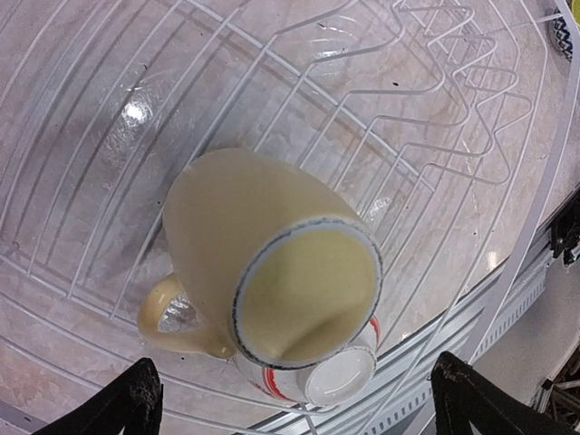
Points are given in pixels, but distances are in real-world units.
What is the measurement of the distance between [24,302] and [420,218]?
1.083 ft

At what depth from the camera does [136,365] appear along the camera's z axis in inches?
3.34

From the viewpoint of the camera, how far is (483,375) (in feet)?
1.280

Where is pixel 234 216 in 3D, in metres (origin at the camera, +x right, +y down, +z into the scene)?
(-0.018, -0.001, 0.103)

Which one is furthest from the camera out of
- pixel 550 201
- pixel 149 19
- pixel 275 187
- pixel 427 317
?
pixel 550 201

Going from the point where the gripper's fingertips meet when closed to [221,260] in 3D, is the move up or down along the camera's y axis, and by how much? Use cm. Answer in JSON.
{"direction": "up", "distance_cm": 3.8}

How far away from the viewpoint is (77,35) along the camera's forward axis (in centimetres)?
15.0

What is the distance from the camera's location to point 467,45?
25.9 cm

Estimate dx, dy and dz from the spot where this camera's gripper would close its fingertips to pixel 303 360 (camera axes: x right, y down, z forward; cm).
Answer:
(0.3, -0.2, 0.8)

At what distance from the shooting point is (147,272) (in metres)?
0.199

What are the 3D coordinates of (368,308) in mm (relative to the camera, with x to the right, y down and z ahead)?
(27, 32, 108)

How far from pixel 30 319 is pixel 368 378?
9.49 inches

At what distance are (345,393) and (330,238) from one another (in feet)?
0.444

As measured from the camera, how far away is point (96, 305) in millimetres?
189

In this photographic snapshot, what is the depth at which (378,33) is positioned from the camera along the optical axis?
223mm

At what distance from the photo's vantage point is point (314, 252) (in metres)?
0.092

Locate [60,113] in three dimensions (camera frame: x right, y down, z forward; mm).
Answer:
(-146, -66, 158)

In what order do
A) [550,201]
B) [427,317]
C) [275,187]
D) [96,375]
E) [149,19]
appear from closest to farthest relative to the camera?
[275,187]
[149,19]
[96,375]
[427,317]
[550,201]

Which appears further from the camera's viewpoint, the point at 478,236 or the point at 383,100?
the point at 478,236

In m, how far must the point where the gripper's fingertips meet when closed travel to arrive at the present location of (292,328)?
0.016

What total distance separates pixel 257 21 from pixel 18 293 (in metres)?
0.256

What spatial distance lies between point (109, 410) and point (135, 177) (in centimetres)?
15.3

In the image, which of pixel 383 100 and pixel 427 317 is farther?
pixel 427 317

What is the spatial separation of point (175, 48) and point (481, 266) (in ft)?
1.213

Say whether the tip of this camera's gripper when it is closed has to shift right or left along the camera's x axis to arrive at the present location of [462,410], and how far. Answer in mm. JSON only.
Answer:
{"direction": "right", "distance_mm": 50}

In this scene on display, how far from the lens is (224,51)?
0.616ft
